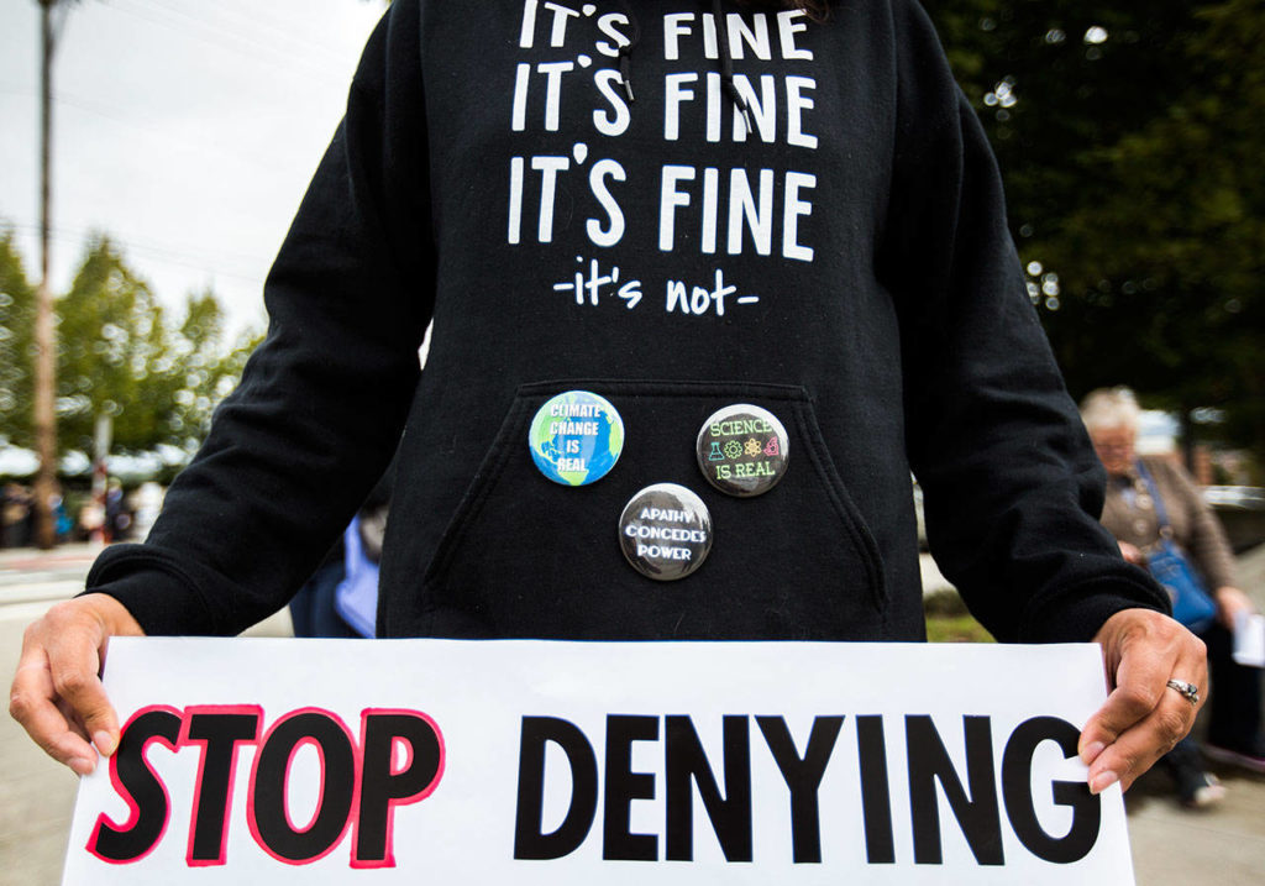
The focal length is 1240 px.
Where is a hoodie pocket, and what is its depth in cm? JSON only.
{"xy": [581, 555], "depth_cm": 75.2}
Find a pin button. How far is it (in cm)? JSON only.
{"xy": [666, 531], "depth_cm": 74.6}
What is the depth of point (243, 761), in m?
0.730
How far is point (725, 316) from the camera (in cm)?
78.4
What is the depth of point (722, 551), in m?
0.755
